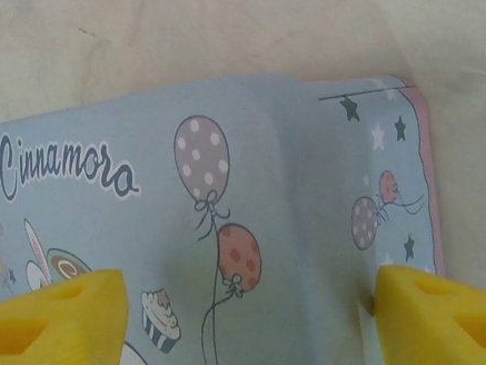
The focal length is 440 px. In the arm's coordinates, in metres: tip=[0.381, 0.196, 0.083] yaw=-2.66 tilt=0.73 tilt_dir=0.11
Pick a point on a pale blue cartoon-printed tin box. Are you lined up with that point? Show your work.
Pale blue cartoon-printed tin box: at (215, 190)
Going straight down, the gripper lands at: (247, 291)
Error right in the picture ≈ -0.007 m
Error up in the picture ≈ 0.022 m
Picture right, in the arm's axes = (cos(yaw), sin(yaw)) = (cos(-2.66), sin(-2.66)) = (-0.886, -0.463)
Picture up, in the arm's axes = (-sin(yaw), cos(yaw)) = (0.463, -0.886)
Move = error right × picture right + error up × picture up = -0.007 × (-0.886, -0.463) + 0.022 × (0.463, -0.886) = (0.016, -0.016) m
Target = tip + move = (0.381, 0.196) + (0.016, -0.016) = (0.397, 0.180) m
Length of the move = √(0.016² + (-0.016)²) = 0.023 m
Lined up (within 0.02 m)? 0.023 ≥ 0.02, so no
